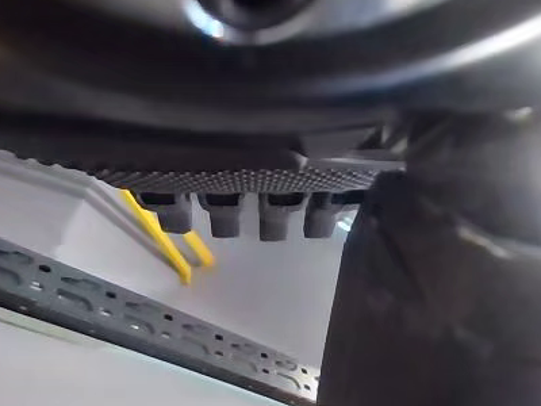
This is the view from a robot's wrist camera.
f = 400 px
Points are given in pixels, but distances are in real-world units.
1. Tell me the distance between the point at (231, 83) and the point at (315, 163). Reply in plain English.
Straight line: 1.8 centimetres.
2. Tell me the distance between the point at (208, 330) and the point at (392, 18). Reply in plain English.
Straight line: 38.4 centimetres.
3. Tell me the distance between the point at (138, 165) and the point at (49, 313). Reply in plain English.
Straight line: 28.0 centimetres.
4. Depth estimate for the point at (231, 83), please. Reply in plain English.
Close to 4.9 centimetres.
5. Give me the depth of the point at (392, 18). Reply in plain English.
It's roughly 4.6 centimetres from the lens.
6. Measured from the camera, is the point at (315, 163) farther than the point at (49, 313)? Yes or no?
No.
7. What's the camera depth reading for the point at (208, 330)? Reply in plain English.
It's 39.3 centimetres away.
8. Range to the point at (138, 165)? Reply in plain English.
Around 6.5 centimetres.
